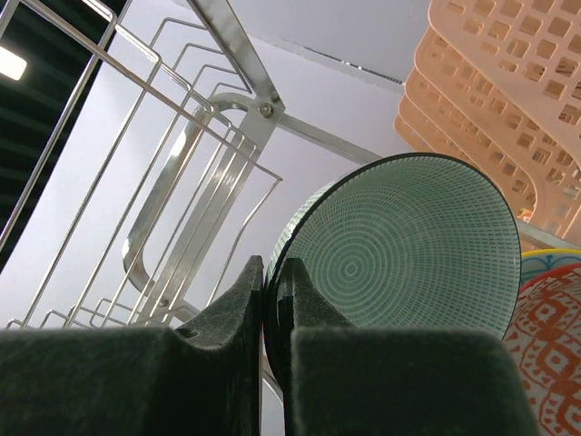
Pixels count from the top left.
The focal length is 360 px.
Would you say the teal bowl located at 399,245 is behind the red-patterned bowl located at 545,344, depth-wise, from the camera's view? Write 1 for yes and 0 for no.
0
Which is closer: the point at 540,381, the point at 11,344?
point at 11,344
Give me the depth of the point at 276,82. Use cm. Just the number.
71.4
